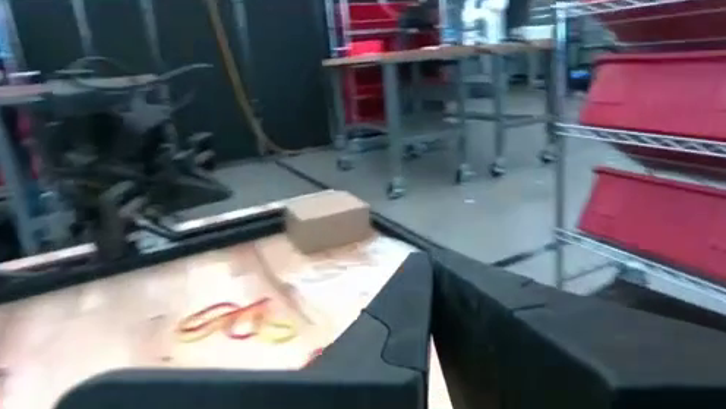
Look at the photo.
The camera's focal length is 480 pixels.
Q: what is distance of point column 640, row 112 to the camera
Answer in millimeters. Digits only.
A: 1205
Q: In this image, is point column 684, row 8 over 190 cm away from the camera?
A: No.
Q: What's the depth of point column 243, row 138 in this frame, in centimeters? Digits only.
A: 474.9
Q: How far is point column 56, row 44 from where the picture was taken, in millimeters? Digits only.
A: 3995
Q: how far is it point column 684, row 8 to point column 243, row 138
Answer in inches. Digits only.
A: 164.2
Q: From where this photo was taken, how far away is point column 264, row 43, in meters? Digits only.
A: 4.573
